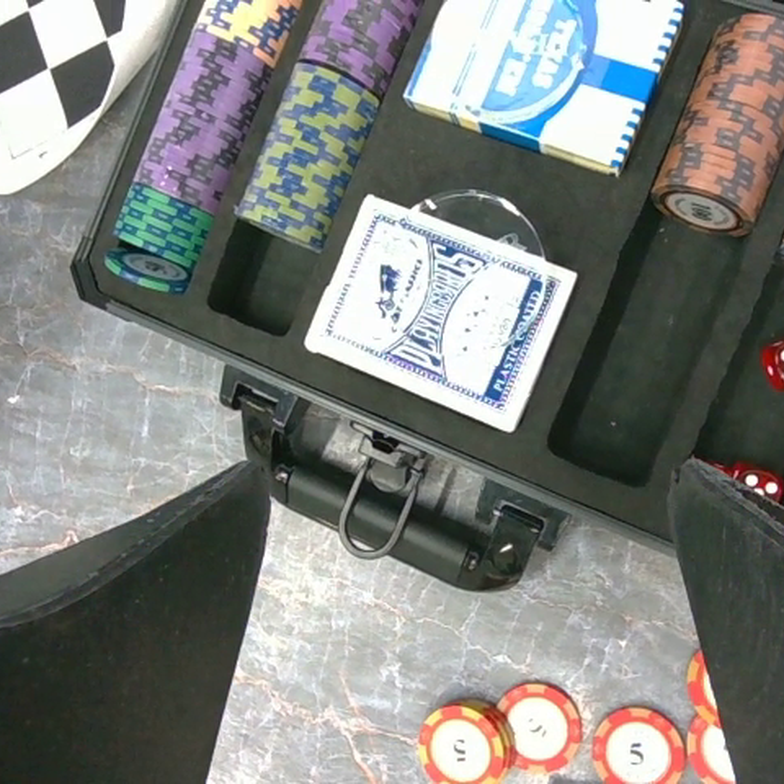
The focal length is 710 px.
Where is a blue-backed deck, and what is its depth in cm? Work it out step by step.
Pixel: (445, 312)
Edges: (337, 266), (546, 354)
Span in pixels = √((546 - 337)² + (354 - 266)²) = 227 px
Real span ≈ 9.0 cm
Depth = focal length × real span / span in pixels = 710 × 9.0 / 227 = 28.1 cm
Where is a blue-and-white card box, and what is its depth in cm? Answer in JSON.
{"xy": [546, 56], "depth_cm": 26.5}
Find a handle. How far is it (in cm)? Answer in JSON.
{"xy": [371, 492], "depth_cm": 31.7}
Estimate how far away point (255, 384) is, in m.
0.30
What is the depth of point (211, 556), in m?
0.12
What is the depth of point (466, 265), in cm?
26.9
